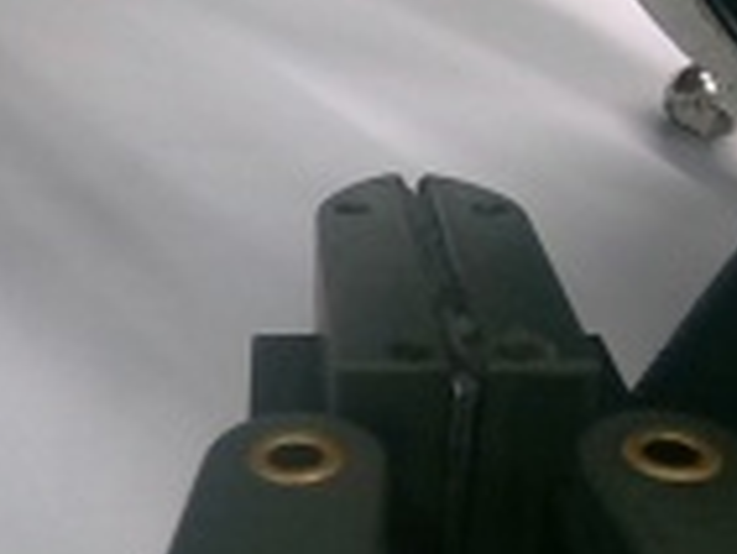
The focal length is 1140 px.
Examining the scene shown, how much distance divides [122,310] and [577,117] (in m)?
0.08

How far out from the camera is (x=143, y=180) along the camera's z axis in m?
0.16

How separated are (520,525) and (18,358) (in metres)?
0.08

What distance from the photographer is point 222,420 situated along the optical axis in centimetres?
14.2

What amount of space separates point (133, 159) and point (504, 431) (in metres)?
0.10

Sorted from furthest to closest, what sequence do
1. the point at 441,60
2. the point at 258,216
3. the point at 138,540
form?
1. the point at 441,60
2. the point at 258,216
3. the point at 138,540

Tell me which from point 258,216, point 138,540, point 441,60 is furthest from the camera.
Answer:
point 441,60

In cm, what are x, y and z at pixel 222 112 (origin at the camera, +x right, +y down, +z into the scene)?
(-2.3, -2.5, 17.2)

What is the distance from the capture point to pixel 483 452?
0.08 metres

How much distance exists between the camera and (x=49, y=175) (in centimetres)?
16.1

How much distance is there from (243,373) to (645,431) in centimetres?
8.0

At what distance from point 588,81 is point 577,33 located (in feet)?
0.04

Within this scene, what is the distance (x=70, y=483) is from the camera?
0.439ft

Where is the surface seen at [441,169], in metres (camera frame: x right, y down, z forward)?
(0.011, -0.016, 0.171)

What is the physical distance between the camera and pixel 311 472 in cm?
7.0

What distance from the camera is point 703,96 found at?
0.605 feet

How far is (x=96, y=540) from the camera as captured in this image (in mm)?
130

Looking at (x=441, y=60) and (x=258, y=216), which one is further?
(x=441, y=60)

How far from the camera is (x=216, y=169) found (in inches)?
6.52

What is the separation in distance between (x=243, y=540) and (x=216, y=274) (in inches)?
3.69

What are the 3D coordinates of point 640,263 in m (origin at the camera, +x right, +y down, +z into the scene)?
(0.039, -0.002, 0.165)

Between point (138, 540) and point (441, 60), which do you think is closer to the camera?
point (138, 540)
